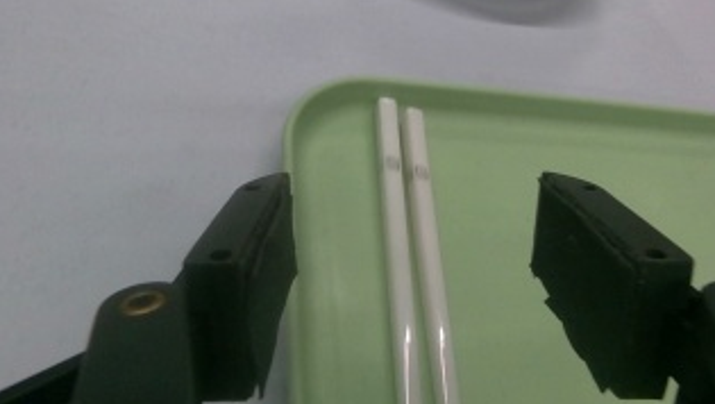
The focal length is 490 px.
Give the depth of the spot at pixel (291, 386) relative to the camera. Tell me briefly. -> That's 12.2 cm.
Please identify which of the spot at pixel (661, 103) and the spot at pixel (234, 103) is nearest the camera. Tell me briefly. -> The spot at pixel (234, 103) is nearer.
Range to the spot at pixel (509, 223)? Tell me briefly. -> Roughly 17.6 cm from the viewpoint.
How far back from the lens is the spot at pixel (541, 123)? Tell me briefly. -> That's 20.8 cm.
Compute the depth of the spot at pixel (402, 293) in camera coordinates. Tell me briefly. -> Estimated at 14.7 cm.
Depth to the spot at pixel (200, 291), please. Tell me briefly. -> The spot at pixel (200, 291) sits about 7.0 cm away.
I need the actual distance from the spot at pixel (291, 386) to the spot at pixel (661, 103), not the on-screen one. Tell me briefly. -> ~23.6 cm
